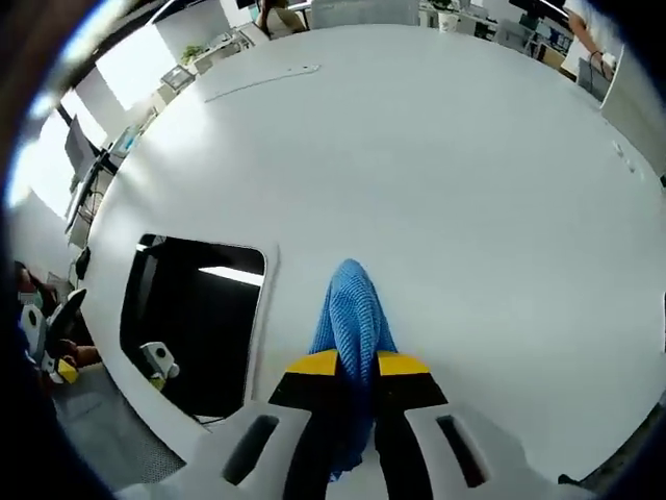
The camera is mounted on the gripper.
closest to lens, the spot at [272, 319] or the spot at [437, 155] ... The spot at [272, 319].
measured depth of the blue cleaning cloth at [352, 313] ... 9.9 centimetres.
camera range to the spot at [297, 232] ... 15.7 centimetres.
